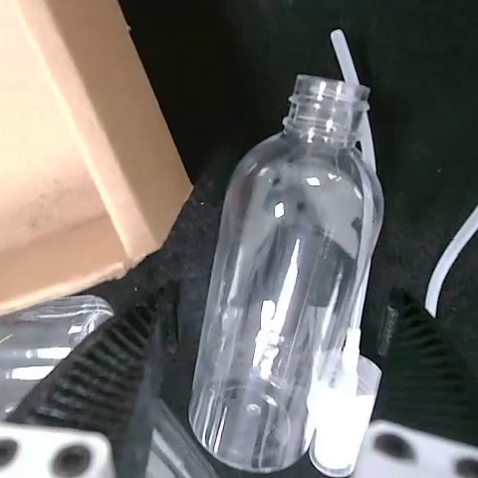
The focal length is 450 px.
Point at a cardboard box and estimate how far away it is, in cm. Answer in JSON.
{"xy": [48, 178], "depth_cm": 14.8}
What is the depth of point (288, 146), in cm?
11.2
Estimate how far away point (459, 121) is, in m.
0.129
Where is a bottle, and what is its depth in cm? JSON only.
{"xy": [303, 211], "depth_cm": 11.0}
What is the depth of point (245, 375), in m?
0.127
